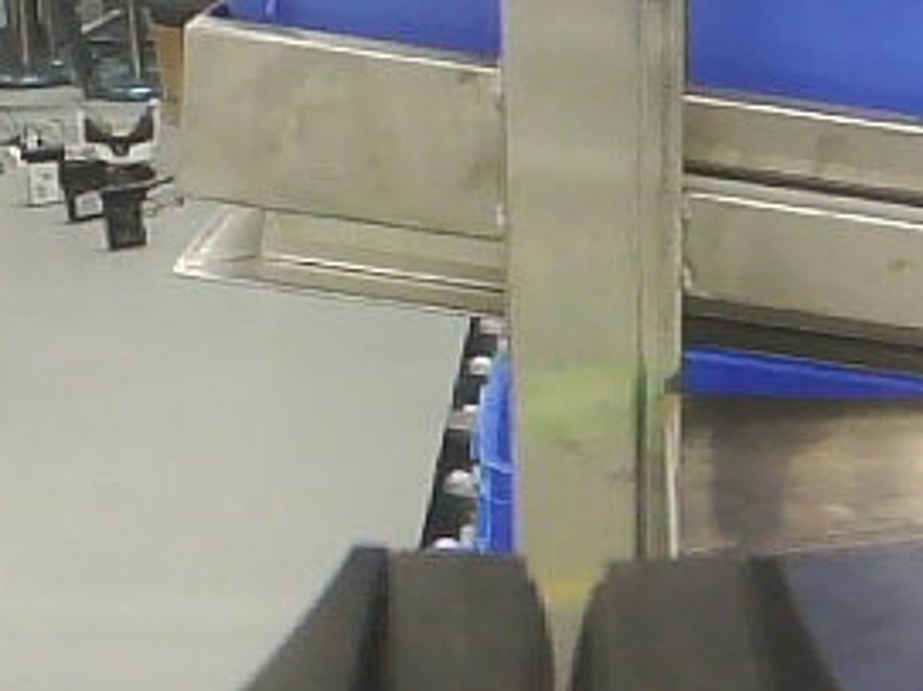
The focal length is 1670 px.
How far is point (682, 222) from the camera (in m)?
0.606
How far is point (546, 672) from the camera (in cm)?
10.3
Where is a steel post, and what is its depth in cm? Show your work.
Position in the image: (590, 45)
Edges: (505, 115), (679, 115)
Apparent span = 679 - 505 = 174 px
True span: about 6.2 cm
Distance from the camera = focal length * true span / apparent span = 1670 * 6.2 / 174 = 59.5 cm
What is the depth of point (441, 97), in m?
0.639
